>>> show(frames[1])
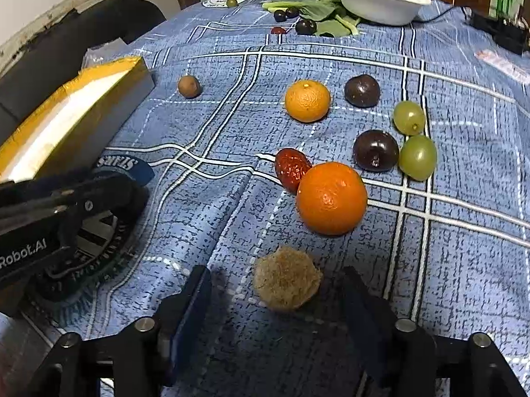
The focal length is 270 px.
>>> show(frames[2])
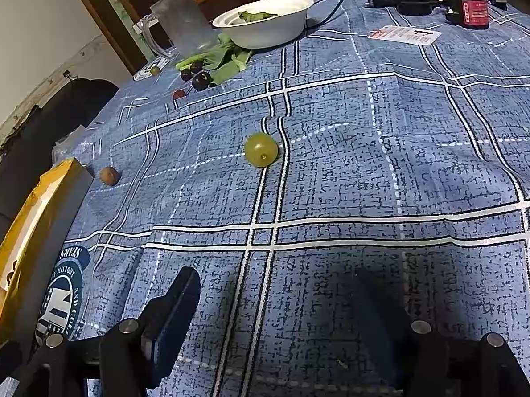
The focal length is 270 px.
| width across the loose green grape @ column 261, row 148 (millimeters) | 27 |
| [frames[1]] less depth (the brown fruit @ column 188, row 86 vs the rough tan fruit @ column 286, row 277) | rough tan fruit |
